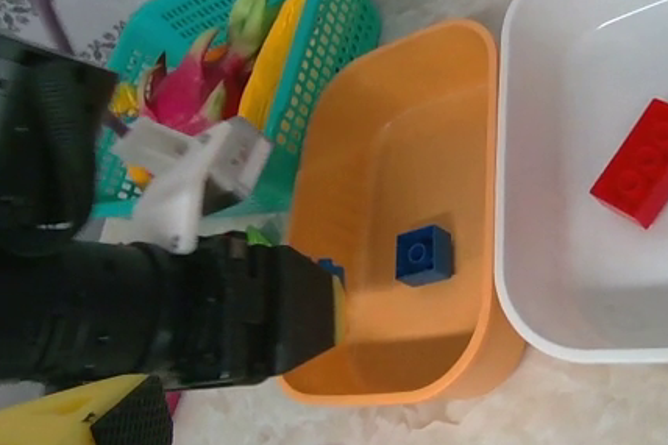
If you read the image row by row starting at the top edge, which of the red cube seen at (667,139) or the blue brick seen at (425,253) comes up first?
a) the blue brick
b) the red cube
b
Suppose the red cube seen at (667,139) is to be moved into the blue brick seen at (425,253)'s column of the photo. Is the needed shift toward the left?
a) no
b) yes
b
Consider two statements: the red cube seen at (667,139) is to the right of the blue brick seen at (425,253), and the red cube seen at (667,139) is to the left of the blue brick seen at (425,253). Which statement holds, the second claim or the first claim?
a) the second claim
b) the first claim
b
